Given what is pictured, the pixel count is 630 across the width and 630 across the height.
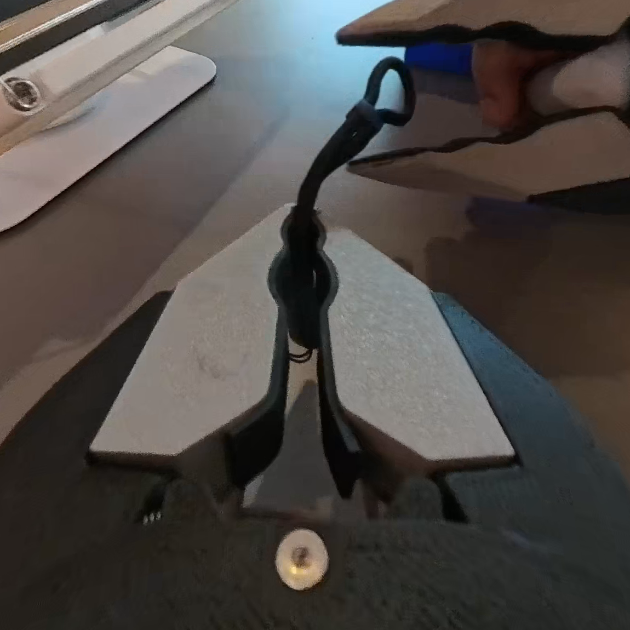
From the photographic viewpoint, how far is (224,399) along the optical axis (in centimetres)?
7.5

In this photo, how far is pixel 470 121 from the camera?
0.995ft

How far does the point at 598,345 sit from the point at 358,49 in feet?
0.98

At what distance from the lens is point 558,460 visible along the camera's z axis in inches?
2.69

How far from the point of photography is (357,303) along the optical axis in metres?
0.09

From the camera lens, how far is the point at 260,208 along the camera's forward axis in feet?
0.80

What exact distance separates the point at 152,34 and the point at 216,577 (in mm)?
204

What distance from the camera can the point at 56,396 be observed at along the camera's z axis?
7.4 centimetres

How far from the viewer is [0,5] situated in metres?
0.14

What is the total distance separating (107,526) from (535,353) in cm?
19.2

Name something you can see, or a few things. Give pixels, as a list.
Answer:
- black cord (326,158)

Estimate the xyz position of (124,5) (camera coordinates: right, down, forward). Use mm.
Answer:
(-86, -139, 177)

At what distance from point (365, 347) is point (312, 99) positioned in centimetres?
27.9

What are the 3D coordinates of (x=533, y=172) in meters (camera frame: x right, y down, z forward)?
(0.075, -0.050, 0.148)

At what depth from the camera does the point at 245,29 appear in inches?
14.36
